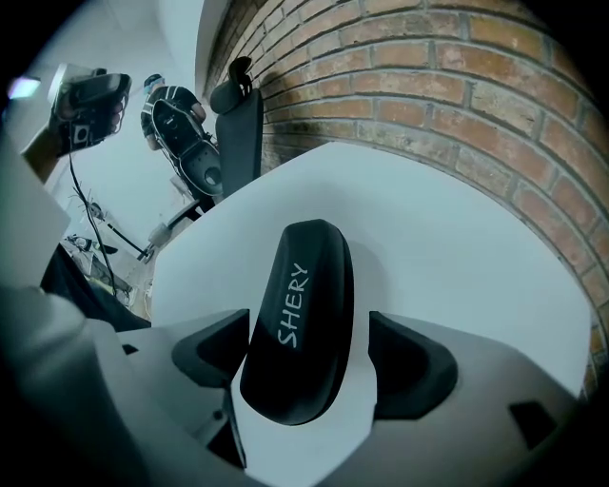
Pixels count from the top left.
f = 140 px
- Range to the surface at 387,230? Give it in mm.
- The surface at 387,230 appears at a camera distance of 164 mm.
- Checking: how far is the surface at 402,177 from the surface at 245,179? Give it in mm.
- The surface at 402,177 and the surface at 245,179 are 496 mm apart.
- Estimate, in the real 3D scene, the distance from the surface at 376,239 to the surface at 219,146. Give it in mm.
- The segment joining the surface at 376,239 and the surface at 219,146 has a length of 876 mm.
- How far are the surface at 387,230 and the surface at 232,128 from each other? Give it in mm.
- The estimated distance from the surface at 232,128 to the surface at 387,230 is 650 mm.
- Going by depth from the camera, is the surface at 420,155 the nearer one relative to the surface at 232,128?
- Yep.
